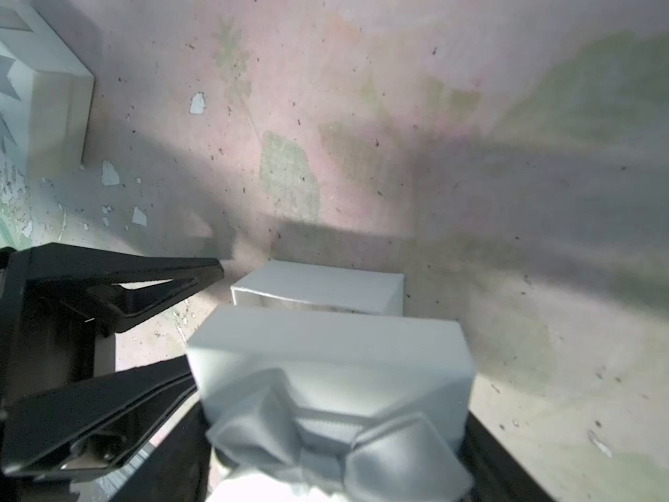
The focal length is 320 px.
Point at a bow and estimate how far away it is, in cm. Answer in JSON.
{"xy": [400, 464], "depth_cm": 6.9}
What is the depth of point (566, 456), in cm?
13.1
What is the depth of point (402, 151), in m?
0.13
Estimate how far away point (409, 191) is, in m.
0.13
